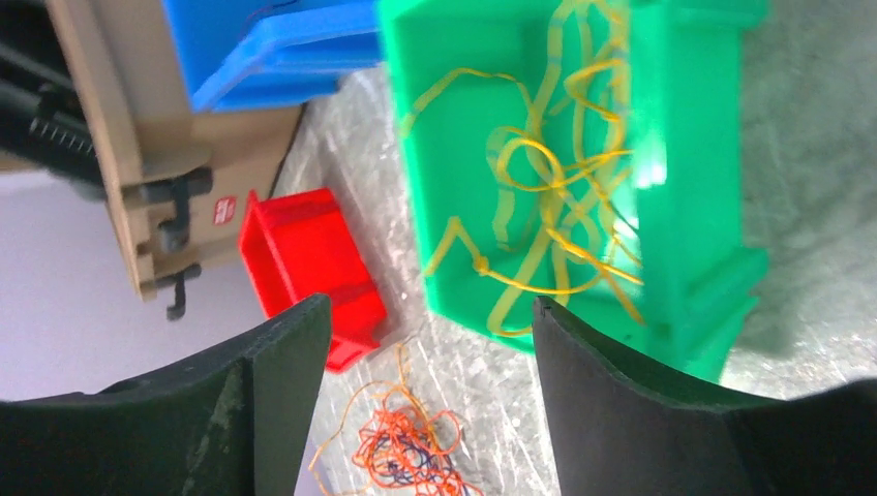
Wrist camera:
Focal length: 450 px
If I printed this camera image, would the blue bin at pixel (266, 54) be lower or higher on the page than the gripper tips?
Higher
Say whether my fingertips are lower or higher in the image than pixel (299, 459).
Higher
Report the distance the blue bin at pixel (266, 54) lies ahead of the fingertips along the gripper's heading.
0.14 m
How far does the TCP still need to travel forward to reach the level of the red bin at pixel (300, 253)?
0.18 m
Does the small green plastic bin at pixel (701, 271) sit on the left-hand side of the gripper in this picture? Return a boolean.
False
